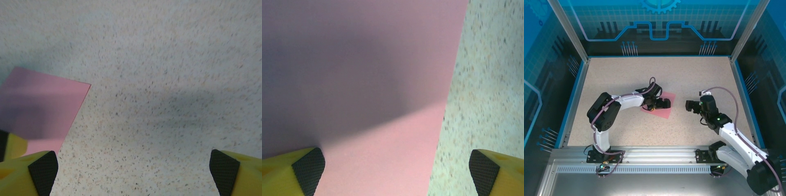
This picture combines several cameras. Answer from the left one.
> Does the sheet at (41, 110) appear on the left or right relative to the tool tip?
Left.
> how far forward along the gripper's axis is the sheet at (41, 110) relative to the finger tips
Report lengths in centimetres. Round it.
Around 17 cm.
